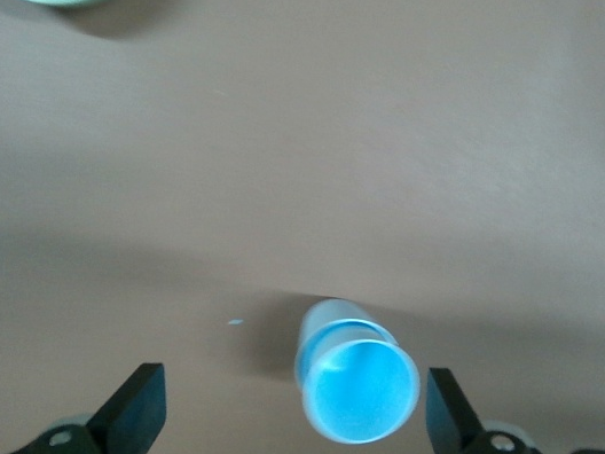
the cup at pixel x=370, y=361 left or right of hand ... right
the cup at pixel x=370, y=361 depth estimate ... 0.37 meters
